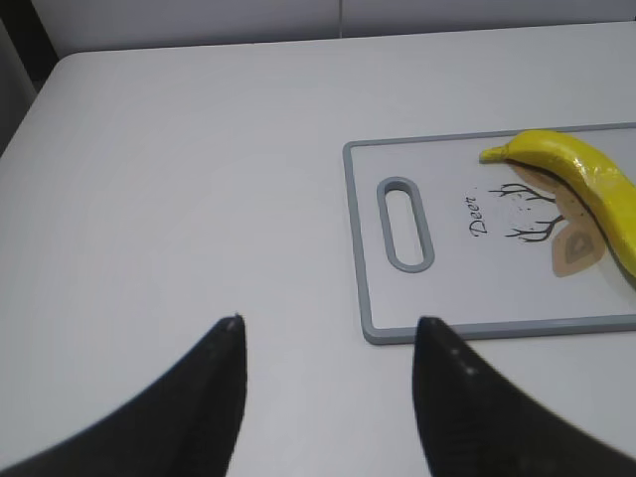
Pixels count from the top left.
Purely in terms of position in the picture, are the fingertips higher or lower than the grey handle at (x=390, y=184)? lower
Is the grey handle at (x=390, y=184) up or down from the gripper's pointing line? down
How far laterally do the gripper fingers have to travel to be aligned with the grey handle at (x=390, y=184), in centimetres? right: 6.4 cm
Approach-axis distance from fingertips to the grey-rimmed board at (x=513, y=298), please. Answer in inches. 9.6 in
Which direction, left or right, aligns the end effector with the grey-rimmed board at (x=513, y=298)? right
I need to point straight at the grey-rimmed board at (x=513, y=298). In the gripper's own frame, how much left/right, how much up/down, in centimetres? right: 14.9 cm; down: 11.9 cm
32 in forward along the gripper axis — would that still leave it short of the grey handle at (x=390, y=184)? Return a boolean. false
